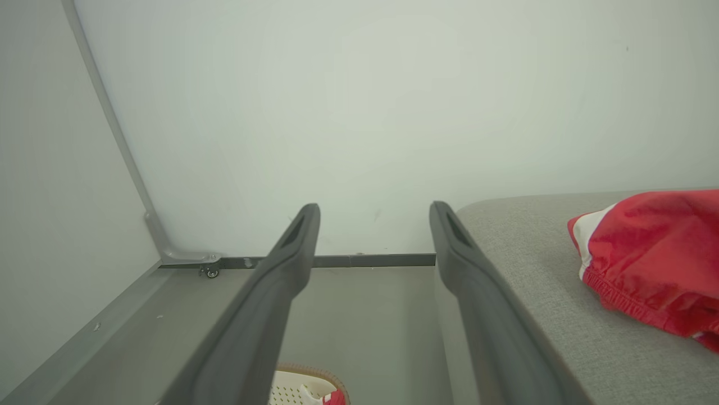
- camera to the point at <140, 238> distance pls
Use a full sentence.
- The range from the camera to the point at <140, 238> is 898 mm.
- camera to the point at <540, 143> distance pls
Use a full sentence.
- The range from the camera to the point at <540, 143> is 705 mm.
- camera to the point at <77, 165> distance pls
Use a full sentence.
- The range from the camera to the point at <77, 165> is 722 mm.
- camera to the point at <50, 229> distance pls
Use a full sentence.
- The range from the camera to the point at <50, 229> is 649 mm.
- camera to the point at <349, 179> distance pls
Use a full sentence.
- The range from the camera to the point at <349, 179> is 822 mm.
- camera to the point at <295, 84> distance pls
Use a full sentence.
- The range from the camera to the point at <295, 84> is 718 mm.
